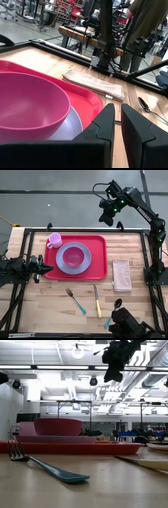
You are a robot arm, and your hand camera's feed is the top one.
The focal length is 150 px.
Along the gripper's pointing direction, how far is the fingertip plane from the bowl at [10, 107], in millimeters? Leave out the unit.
155
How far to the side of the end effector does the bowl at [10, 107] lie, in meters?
left 0.189
